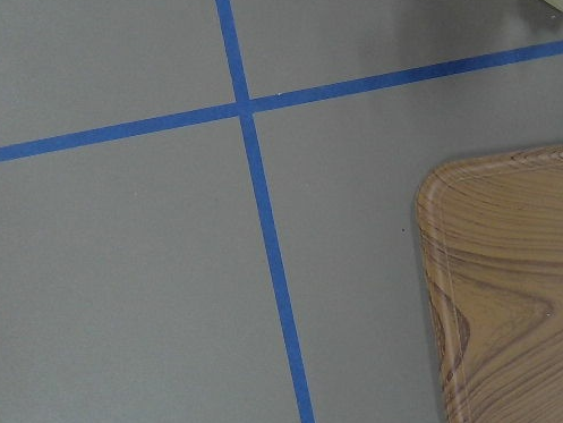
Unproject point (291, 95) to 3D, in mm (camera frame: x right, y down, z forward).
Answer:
(8, -85, 384)

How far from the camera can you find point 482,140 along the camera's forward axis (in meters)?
0.385

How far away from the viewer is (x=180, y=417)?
0.396 metres

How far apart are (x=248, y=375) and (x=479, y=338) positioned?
172 mm

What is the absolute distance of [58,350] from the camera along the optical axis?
393 mm

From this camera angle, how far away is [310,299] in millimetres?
392

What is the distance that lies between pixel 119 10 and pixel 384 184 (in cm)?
23.0

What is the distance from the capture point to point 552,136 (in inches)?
15.17

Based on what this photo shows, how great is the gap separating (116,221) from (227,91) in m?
0.124

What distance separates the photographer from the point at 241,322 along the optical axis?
39.3 centimetres

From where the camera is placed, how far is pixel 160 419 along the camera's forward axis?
0.396 m

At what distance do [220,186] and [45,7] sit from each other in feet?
0.583

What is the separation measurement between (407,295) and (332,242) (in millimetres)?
69

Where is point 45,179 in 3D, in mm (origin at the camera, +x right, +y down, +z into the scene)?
(-169, -23, 387)

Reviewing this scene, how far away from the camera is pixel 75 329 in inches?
15.45

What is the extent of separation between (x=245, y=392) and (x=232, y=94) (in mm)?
220

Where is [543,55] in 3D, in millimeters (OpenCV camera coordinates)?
(197, -118, 383)

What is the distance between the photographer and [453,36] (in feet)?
1.252
